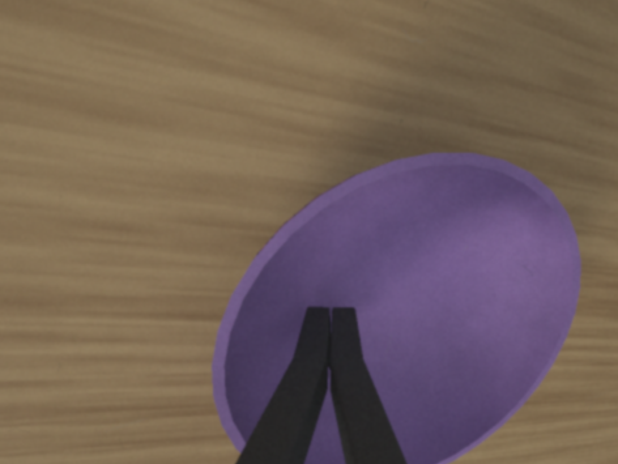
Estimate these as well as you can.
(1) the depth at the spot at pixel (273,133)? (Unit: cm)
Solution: Around 12.7cm.
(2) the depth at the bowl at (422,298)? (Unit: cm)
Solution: Around 15.7cm.
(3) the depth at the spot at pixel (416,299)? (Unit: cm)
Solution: Around 15.7cm.
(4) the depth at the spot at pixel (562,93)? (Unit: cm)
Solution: Around 14.5cm.
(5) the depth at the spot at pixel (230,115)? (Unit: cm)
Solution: Around 12.2cm.
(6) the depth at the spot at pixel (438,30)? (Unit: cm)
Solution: Around 12.7cm.
